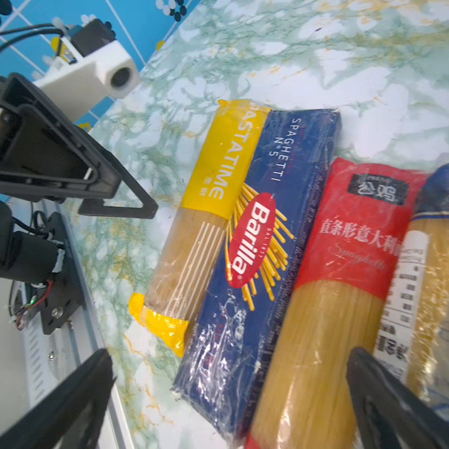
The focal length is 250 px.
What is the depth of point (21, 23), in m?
0.459
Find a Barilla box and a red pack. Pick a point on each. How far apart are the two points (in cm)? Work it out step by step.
Barilla box: at (234, 334), depth ≈ 19.0 cm
Red pack: at (371, 192), depth ≈ 19.0 cm
Difference across the image ≈ 14.4 cm
Depth difference = 19.0 - 19.0 = 0.0 cm
Total distance = √(difference across the image² + depth difference²) = √(14.4² + 0.0²) = 14.4 cm
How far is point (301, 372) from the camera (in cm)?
16.5
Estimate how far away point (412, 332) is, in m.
0.138
